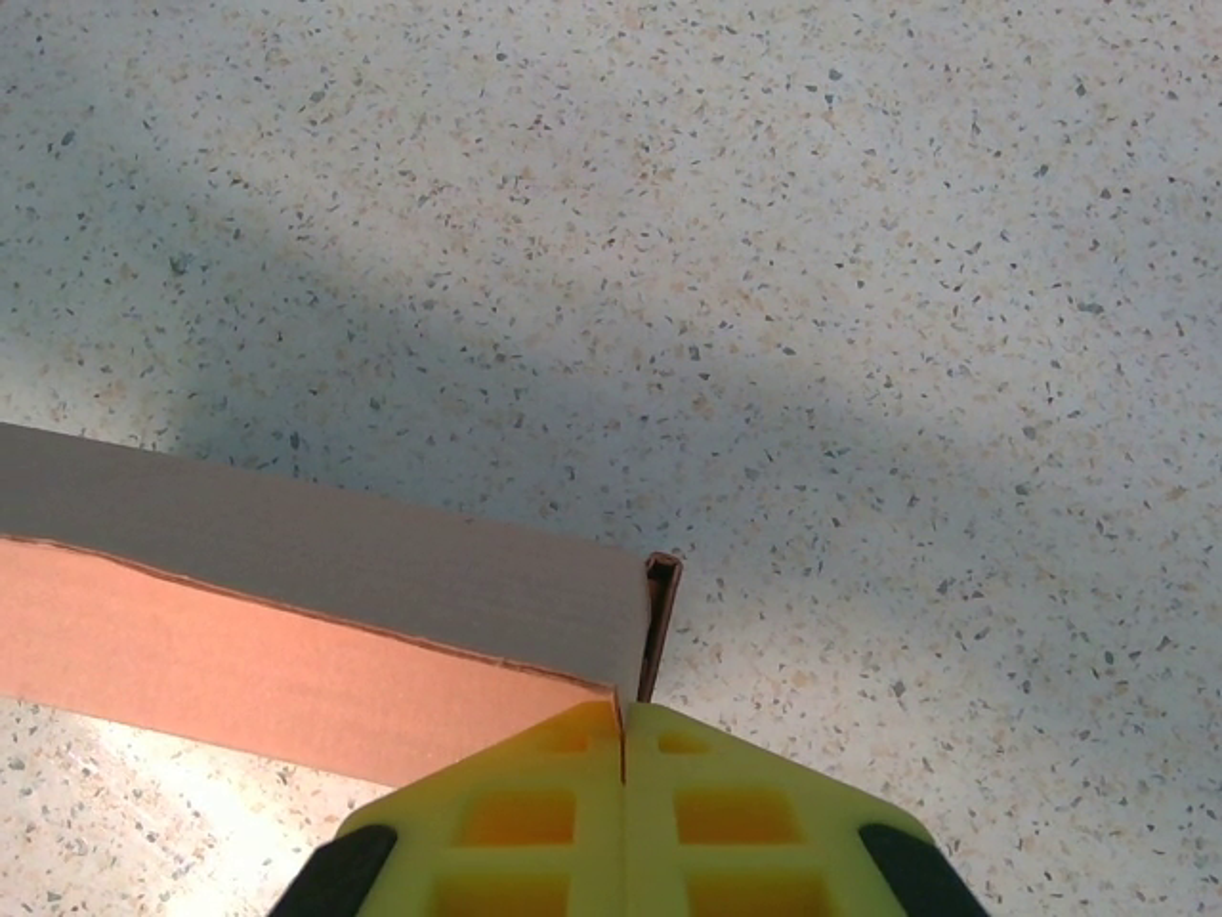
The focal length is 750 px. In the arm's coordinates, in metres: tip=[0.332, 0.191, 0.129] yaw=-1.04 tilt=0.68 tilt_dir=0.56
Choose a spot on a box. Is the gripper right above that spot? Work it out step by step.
Box: pixel (289, 602)
Where the gripper would land: (632, 681)
Error right in the picture ≈ -0.042 m
Error up in the picture ≈ 0.018 m
Picture right, in the arm's axes = (cos(yaw), sin(yaw)) = (cos(-1.04), sin(-1.04)) = (0.506, -0.862)
Picture up, in the arm's axes = (-sin(yaw), cos(yaw)) = (0.862, 0.506)
Move = error right × picture right + error up × picture up = -0.042 × (0.506, -0.862) + 0.018 × (0.862, 0.506) = (-0.006, 0.045) m
Target = tip + move = (0.332, 0.191) + (-0.006, 0.045) = (0.326, 0.236) m
Distance to move = √((-0.006)² + 0.045²) = 0.045 m
Lined up (within 0.02 m)? 0.045 ≥ 0.02, so no
